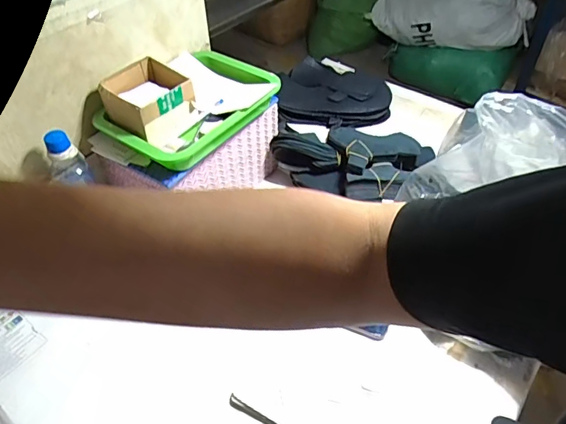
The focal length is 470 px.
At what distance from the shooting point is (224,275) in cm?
23.7

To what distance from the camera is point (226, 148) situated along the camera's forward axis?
0.771 m

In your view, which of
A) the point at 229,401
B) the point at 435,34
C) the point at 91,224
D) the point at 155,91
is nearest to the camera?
the point at 91,224

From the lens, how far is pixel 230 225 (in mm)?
237

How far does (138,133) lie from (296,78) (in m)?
0.499

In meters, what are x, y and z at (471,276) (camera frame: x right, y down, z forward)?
(0.095, 0.032, 0.236)

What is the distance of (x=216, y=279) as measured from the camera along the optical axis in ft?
0.781

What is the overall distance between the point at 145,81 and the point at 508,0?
1998 millimetres

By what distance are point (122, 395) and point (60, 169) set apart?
337 millimetres

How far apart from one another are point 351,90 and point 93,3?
0.538 m

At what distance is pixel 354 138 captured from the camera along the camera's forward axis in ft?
2.728

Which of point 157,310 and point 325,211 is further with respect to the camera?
point 325,211

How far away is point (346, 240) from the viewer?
10.40 inches

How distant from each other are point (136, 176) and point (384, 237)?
54.6 centimetres

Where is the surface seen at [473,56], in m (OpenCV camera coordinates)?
(1.003, -0.817, 2.472)

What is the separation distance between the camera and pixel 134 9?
71.9 cm

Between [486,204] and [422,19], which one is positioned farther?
[422,19]

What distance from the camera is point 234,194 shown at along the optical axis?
0.832ft

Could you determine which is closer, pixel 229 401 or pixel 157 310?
pixel 157 310

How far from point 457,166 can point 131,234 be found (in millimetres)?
549

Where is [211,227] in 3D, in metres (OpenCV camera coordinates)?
(-0.035, 0.008, 0.231)

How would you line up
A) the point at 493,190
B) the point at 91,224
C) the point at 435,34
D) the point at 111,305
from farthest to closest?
the point at 435,34 > the point at 493,190 > the point at 111,305 > the point at 91,224

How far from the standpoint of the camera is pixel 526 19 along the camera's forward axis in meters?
2.116
